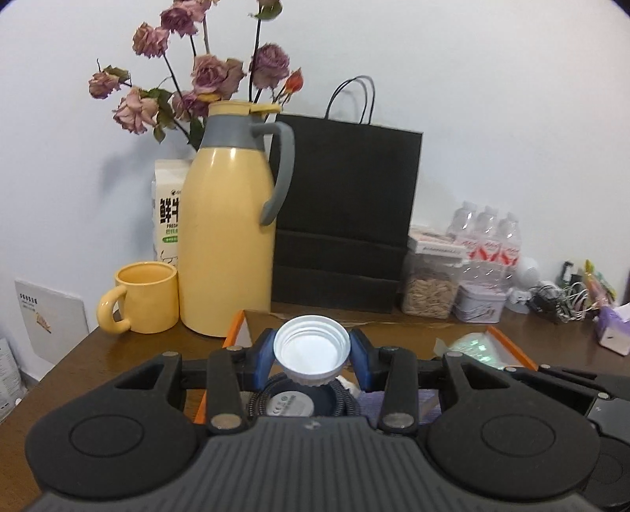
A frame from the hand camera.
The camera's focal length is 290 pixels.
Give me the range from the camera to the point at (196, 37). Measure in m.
0.474 metres.
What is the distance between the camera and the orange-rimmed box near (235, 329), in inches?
11.0 inches.
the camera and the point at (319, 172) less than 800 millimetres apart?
Yes.
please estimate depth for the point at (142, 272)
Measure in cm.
39.9 centimetres.
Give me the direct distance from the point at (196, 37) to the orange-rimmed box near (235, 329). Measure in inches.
24.8 inches.
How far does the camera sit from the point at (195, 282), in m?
0.366 metres.
